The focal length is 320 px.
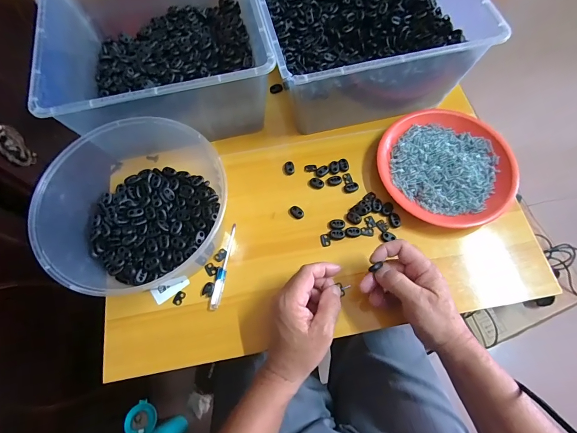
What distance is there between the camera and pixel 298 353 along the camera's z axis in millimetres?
338

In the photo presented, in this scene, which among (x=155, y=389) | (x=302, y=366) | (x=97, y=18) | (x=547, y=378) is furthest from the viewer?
(x=547, y=378)

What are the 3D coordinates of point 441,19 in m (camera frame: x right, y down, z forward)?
(0.238, -0.307, 0.501)

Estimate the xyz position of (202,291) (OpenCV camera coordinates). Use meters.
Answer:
(-0.116, 0.101, 0.433)

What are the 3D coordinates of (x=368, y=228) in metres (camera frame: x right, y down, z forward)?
(0.115, 0.018, 0.460)

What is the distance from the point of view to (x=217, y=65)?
52.2 centimetres

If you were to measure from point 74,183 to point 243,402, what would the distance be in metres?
0.349

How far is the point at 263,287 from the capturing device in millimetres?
441

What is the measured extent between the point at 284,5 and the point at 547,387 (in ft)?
3.845

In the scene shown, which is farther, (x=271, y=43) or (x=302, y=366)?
(x=271, y=43)

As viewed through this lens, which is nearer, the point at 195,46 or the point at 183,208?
the point at 183,208

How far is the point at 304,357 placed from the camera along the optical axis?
34.1 cm

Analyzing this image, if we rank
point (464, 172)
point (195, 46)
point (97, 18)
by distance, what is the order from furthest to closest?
point (97, 18) > point (195, 46) > point (464, 172)

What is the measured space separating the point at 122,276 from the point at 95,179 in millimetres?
148

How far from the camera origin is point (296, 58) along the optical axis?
0.522 metres

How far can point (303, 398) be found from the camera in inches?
18.07

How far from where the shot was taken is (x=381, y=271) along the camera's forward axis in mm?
383

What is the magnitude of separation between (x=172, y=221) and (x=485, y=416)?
1.423 ft

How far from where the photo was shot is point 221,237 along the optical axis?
1.501 ft

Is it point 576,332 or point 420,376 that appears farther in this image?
point 576,332

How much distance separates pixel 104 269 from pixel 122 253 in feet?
0.106

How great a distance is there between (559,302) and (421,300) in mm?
532

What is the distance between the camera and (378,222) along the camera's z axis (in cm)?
46.2
